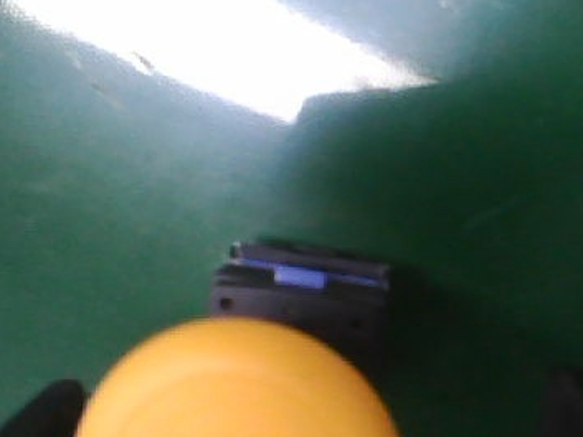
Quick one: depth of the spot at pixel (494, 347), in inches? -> ~6.3 inches
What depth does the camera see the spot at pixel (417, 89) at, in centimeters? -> ~15.6 centimeters
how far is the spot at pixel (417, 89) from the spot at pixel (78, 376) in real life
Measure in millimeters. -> ~91 millimeters
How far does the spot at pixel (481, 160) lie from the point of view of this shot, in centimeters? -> ~15.6 centimeters
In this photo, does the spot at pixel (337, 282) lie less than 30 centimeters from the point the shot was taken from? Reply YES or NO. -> YES
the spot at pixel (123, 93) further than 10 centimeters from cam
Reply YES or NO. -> YES
